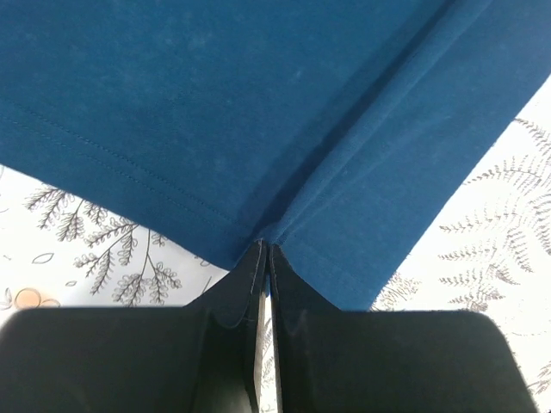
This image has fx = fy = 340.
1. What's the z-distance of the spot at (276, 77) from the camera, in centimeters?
approximately 15.3 cm
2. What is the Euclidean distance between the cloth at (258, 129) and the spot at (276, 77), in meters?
approximately 0.025 m
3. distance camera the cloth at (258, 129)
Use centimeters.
approximately 15.8 cm
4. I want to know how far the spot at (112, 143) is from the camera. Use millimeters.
approximately 148 mm
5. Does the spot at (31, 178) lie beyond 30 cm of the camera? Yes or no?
no
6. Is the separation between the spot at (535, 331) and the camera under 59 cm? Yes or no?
yes
